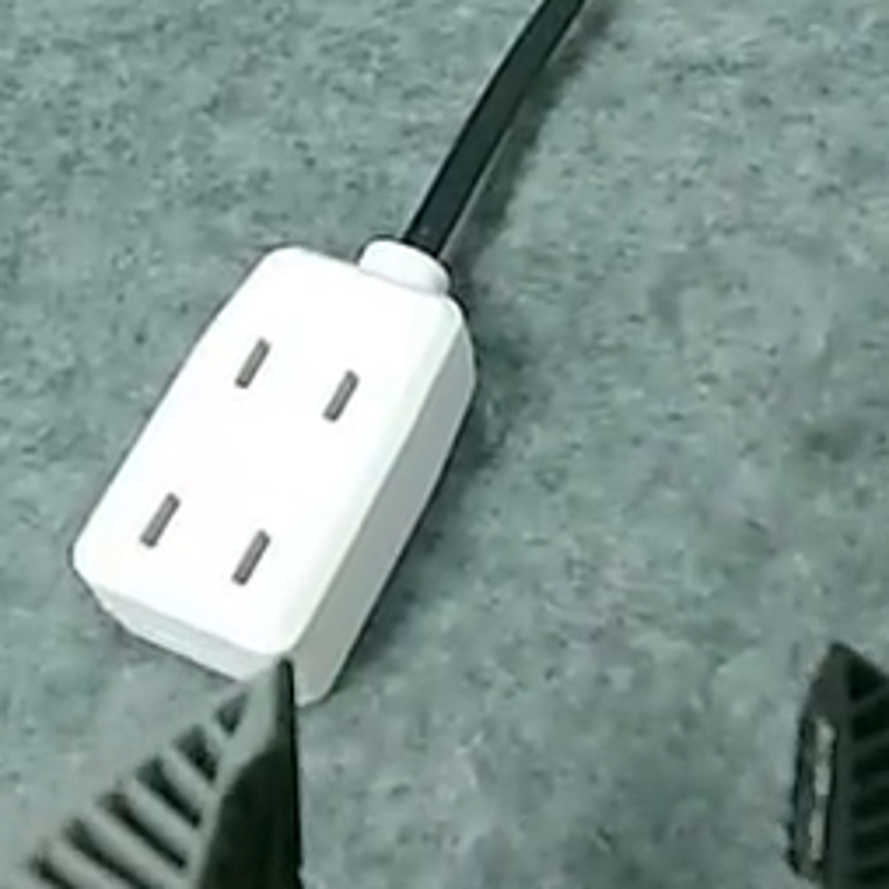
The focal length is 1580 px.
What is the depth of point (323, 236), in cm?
20.5
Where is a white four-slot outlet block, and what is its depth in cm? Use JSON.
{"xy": [281, 467], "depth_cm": 17.0}
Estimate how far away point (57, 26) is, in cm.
22.4
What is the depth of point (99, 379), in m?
0.199
